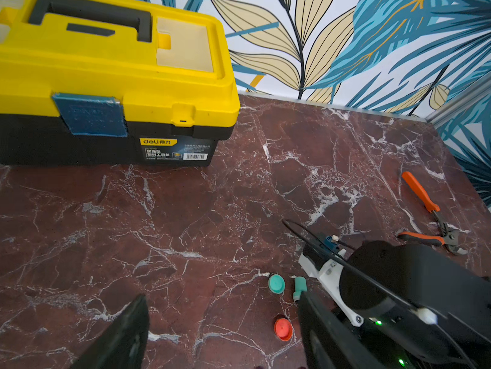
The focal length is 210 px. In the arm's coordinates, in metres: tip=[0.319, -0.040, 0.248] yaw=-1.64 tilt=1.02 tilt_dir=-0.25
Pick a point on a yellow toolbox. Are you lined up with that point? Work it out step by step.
Yellow toolbox: pixel (62, 82)
Going straight down, the gripper lands at: (179, 307)
Error right in the image ≈ -0.152 m
Error up in the image ≈ 0.189 m
Image right, in the arm's axes = (cos(yaw), sin(yaw)) = (cos(-1.64), sin(-1.64)) = (-0.069, -0.998)
Image up, in the arm's axes = (-sin(yaw), cos(yaw)) = (0.998, -0.069)
Move = error right * image right + error up * image up = -0.152 * (-0.069, -0.998) + 0.189 * (0.998, -0.069) = (0.199, 0.139) m
Target = tip + move = (0.319, -0.040) + (0.199, 0.139) = (0.518, 0.099) m
Distance to move = sqrt(0.199^2 + 0.139^2) = 0.243 m
Lined up (within 0.02 m)? 0.243 >= 0.02, so no
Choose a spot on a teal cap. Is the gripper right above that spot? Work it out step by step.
Teal cap: pixel (276, 285)
Going straight down, the gripper lands at: (179, 307)
Error right in the image ≈ 0.154 m
Error up in the image ≈ 0.030 m
Image right, in the arm's axes = (cos(yaw), sin(yaw)) = (cos(-1.64), sin(-1.64)) = (-0.069, -0.998)
Image up, in the arm's axes = (-sin(yaw), cos(yaw)) = (0.998, -0.069)
Move = error right * image right + error up * image up = 0.154 * (-0.069, -0.998) + 0.030 * (0.998, -0.069) = (0.019, -0.156) m
Target = tip + move = (0.319, -0.040) + (0.019, -0.156) = (0.338, -0.196) m
Distance to move = sqrt(0.019^2 + (-0.156)^2) = 0.157 m
Lined up (within 0.02 m)? 0.157 >= 0.02, so no
